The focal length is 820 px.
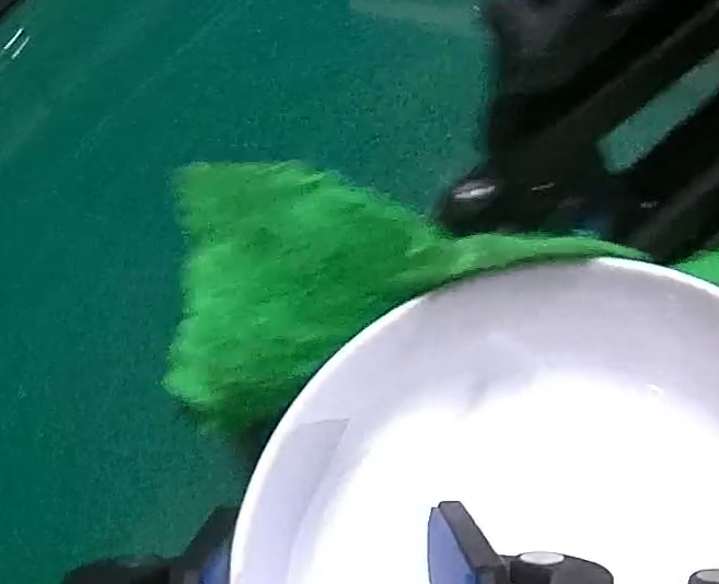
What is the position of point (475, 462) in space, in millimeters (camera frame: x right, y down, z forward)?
(24, 35, 162)

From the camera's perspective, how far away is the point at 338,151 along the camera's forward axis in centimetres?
26.9

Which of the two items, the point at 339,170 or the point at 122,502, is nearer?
the point at 122,502

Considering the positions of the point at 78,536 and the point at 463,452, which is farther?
the point at 78,536

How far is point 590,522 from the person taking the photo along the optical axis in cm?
15.6

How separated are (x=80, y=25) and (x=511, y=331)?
274mm

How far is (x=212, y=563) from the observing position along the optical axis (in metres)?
0.11

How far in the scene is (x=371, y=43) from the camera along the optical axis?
0.29 metres

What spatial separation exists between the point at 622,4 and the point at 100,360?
0.624ft

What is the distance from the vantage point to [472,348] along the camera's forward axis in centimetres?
16.1

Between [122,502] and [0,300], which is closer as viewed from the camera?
[122,502]

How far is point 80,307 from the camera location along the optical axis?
263 millimetres

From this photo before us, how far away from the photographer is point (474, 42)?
0.28 m

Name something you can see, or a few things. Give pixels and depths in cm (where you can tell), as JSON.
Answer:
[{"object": "green cloth", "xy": [288, 275]}, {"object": "green table", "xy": [3, 340], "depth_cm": 26.5}]

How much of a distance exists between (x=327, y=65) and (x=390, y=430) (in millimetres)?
173

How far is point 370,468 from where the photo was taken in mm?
158

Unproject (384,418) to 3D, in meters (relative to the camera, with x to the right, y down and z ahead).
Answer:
(0.005, 0.025, 0.159)

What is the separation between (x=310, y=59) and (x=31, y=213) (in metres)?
0.12
